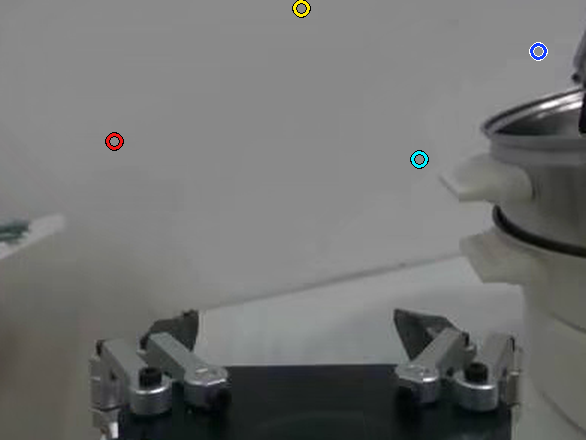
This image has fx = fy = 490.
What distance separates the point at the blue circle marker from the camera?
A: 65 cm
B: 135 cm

A

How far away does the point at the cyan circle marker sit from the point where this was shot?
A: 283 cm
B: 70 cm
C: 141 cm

B

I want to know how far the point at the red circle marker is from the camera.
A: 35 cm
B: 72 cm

B

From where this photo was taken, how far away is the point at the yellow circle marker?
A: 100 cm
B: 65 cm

B

